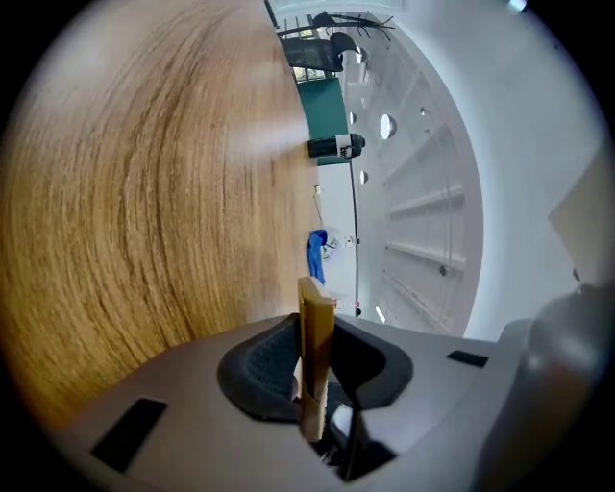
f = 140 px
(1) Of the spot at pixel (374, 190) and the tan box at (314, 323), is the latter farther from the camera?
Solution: No.
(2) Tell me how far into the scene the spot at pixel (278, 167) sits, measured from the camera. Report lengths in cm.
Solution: The spot at pixel (278, 167) sits about 18.0 cm away.
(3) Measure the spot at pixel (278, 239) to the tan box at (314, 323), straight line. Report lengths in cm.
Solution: It's about 11.8 cm.
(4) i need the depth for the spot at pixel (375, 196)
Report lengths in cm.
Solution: Looks like 515.2 cm.
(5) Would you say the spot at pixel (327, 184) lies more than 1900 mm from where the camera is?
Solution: No.
